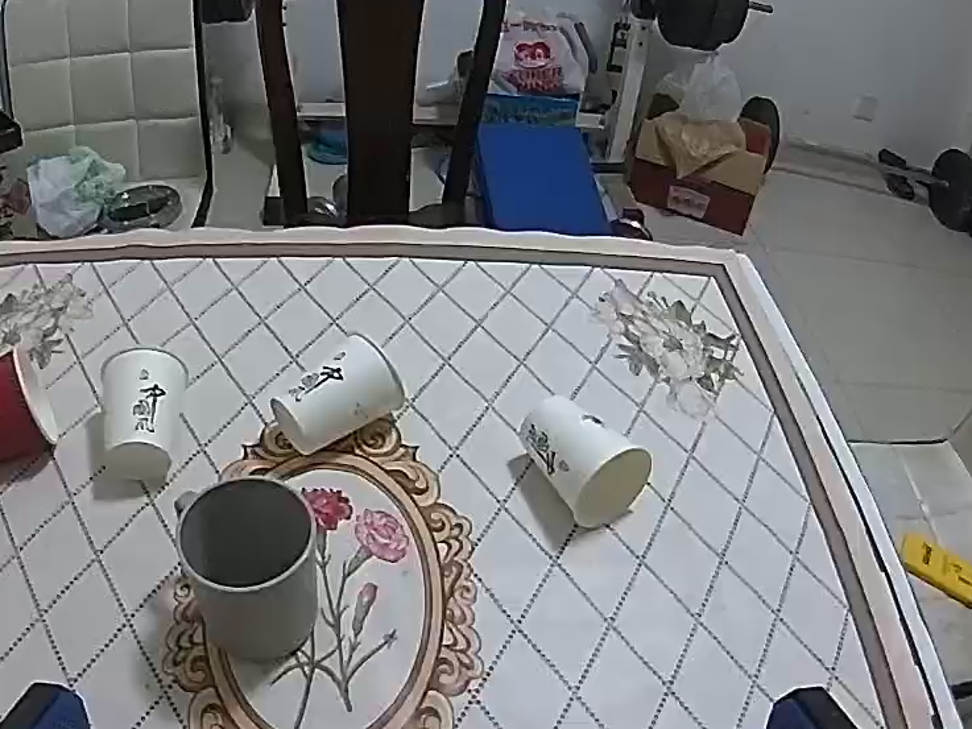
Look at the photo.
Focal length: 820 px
Input: Excluding the object nearer the right edge of the view, which one remains, the grey cup seen at (x=244, y=537) or the white cup seen at (x=596, y=471)?
Output: the grey cup
Input: In image coordinates where x increases rightward, what sign, positive or negative, does the horizontal displacement from the white cup seen at (x=596, y=471) to the grey cup seen at (x=244, y=537) have?
Output: negative
